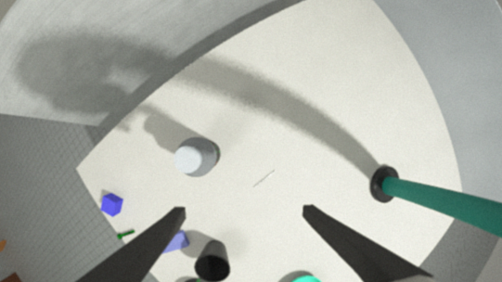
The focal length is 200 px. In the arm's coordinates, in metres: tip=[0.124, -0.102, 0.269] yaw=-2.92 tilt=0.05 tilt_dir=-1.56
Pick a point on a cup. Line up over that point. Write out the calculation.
Cup: pixel (212, 263)
Going straight down, the gripper lands at: (237, 171)
Gap right in the picture ≈ -0.053 m
Gap up in the picture ≈ -0.193 m
Picture right, in the arm's axes = (cos(yaw), sin(yaw)) = (cos(-2.92), sin(-2.92)) = (-0.976, -0.220)
Picture up, in the arm's axes = (-sin(yaw), cos(yaw)) = (0.220, -0.976)
Move = gap right * picture right + gap up * picture up = -0.053 * (-0.976, -0.220) + (-0.193) * (0.220, -0.976) = (0.009, 0.200) m
Goal = tip + move = (0.124, -0.102) + (0.009, 0.200) = (0.133, 0.098) m
Length of the move = sqrt(0.009^2 + 0.200^2) = 0.200 m
Already lined up (within 0.02 m)? 0.200 >= 0.02, so no
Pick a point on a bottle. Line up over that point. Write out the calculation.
Bottle: pixel (193, 158)
Going straight down, the gripper lands at: (237, 171)
Gap right in the picture ≈ -0.052 m
Gap up in the picture ≈ 0.035 m
Picture right, in the arm's axes = (cos(yaw), sin(yaw)) = (cos(-2.92), sin(-2.92)) = (-0.976, -0.220)
Picture up, in the arm's axes = (-sin(yaw), cos(yaw)) = (0.220, -0.976)
Move = gap right * picture right + gap up * picture up = -0.052 * (-0.976, -0.220) + 0.035 * (0.220, -0.976) = (0.058, -0.023) m
Goal = tip + move = (0.124, -0.102) + (0.058, -0.023) = (0.182, -0.125) m
Length of the move = sqrt(0.058^2 + (-0.023)^2) = 0.062 m
Already lined up (within 0.02 m)? 0.062 >= 0.02, so no
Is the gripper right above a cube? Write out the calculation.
Cube: pixel (111, 204)
Going straight down, the gripper lands at: (237, 171)
Gap right in the picture ≈ -0.261 m
Gap up in the picture ≈ -0.067 m
Picture right, in the arm's axes = (cos(yaw), sin(yaw)) = (cos(-2.92), sin(-2.92)) = (-0.976, -0.220)
Picture up, in the arm's axes = (-sin(yaw), cos(yaw)) = (0.220, -0.976)
Move = gap right * picture right + gap up * picture up = -0.261 * (-0.976, -0.220) + (-0.067) * (0.220, -0.976) = (0.240, 0.123) m
Goal = tip + move = (0.124, -0.102) + (0.240, 0.123) = (0.364, 0.021) m
Length of the move = sqrt(0.240^2 + 0.123^2) = 0.270 m
Lined up (within 0.02 m)? 0.270 >= 0.02, so no
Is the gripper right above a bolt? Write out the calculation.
Bolt: pixel (124, 234)
Going straight down, the gripper lands at: (237, 171)
Gap right in the picture ≈ -0.255 m
Gap up in the picture ≈ -0.144 m
Picture right, in the arm's axes = (cos(yaw), sin(yaw)) = (cos(-2.92), sin(-2.92)) = (-0.976, -0.220)
Picture up, in the arm's axes = (-sin(yaw), cos(yaw)) = (0.220, -0.976)
Move = gap right * picture right + gap up * picture up = -0.255 * (-0.976, -0.220) + (-0.144) * (0.220, -0.976) = (0.217, 0.197) m
Goal = tip + move = (0.124, -0.102) + (0.217, 0.197) = (0.341, 0.095) m
Length of the move = sqrt(0.217^2 + 0.197^2) = 0.293 m
Lined up (within 0.02 m)? 0.293 >= 0.02, so no
